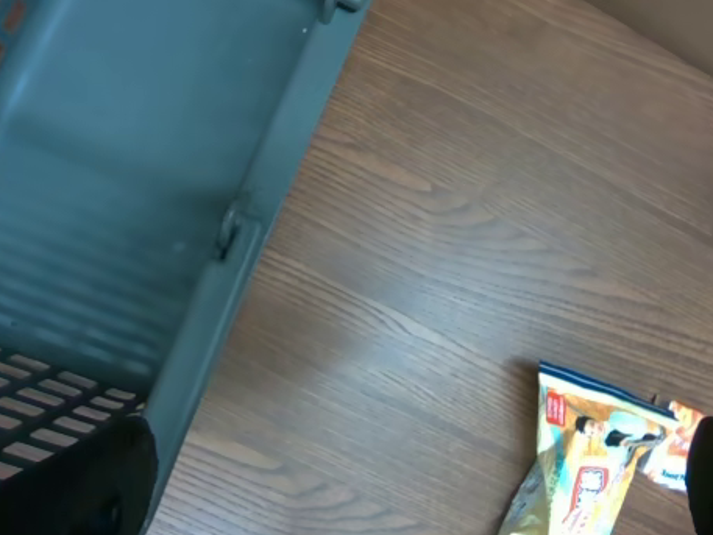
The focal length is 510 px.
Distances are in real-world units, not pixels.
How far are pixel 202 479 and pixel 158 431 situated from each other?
298mm

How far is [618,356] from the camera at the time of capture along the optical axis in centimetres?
47.6

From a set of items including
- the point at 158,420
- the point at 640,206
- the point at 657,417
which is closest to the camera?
the point at 158,420

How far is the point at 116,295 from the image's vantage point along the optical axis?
45.0cm

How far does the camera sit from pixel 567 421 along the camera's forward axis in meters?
0.442

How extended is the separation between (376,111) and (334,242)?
0.432 feet

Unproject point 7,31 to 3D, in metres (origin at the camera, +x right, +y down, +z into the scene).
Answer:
(-0.278, -0.189, 0.438)

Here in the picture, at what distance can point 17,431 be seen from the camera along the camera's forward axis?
1.022 feet

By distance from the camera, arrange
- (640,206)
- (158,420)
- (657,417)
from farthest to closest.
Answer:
(640,206), (657,417), (158,420)

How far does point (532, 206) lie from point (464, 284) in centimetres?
10.5

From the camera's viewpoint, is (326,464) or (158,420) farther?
(326,464)

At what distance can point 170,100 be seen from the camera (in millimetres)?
462

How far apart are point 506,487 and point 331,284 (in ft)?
0.821

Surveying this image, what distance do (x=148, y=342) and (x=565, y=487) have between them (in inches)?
15.21

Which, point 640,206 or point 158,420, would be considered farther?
point 640,206

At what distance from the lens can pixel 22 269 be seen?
1.470 feet

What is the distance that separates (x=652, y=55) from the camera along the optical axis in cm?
50.2

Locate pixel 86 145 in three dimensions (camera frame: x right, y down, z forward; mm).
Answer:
(-228, -104, 457)

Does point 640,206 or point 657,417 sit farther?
point 640,206

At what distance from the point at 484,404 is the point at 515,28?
374mm

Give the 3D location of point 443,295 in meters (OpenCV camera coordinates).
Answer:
(0.083, 0.026, 0.471)

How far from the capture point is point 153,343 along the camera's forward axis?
0.448m

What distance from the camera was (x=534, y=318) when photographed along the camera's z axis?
47.4cm
